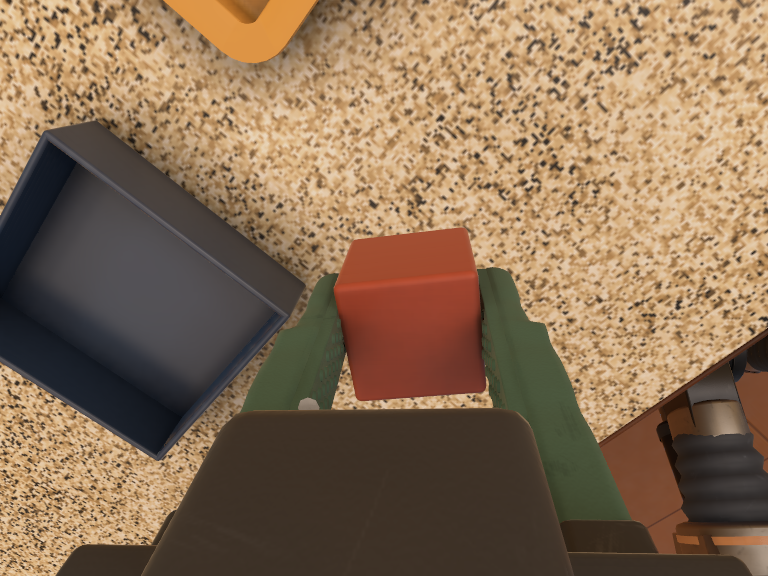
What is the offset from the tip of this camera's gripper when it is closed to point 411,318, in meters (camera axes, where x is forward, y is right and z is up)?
(-0.029, -0.002, -0.007)

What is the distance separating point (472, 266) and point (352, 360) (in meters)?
0.044

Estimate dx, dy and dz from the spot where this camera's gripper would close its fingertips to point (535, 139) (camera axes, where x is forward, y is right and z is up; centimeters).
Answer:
(7.9, 6.5, 7.5)

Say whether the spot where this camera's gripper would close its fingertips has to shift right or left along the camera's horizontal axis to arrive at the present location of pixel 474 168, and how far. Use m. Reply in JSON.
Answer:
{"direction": "right", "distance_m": 0.036}

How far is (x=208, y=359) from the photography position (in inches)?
12.40

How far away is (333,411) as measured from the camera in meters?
0.051

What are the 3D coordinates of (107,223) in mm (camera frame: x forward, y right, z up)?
(281, -155, 36)

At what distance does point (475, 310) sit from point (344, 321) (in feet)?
0.120

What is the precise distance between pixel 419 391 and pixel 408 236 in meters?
0.051

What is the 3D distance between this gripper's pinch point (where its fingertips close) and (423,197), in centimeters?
10.9

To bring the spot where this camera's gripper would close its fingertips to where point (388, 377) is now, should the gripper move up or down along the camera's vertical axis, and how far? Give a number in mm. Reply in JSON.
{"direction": "down", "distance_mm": 25}

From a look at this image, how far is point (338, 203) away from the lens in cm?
26.9

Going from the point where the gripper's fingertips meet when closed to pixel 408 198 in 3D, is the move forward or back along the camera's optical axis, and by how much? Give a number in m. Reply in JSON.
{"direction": "forward", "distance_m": 0.097}

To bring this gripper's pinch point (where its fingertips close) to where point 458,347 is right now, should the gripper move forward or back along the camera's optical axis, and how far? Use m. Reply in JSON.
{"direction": "back", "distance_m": 0.026}

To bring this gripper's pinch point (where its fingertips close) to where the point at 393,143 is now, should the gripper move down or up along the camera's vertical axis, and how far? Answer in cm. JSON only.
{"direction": "up", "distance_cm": 7.5}

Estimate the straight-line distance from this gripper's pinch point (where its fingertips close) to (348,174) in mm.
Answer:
116

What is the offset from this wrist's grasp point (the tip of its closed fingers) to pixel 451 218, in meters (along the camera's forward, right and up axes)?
(0.100, 0.026, 0.039)

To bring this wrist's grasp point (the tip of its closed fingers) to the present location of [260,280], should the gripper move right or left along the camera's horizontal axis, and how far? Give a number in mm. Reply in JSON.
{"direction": "left", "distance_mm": 74}

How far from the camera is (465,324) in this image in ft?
0.456

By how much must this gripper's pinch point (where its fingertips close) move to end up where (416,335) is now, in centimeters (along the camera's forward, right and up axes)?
(-2.7, -0.1, -1.2)
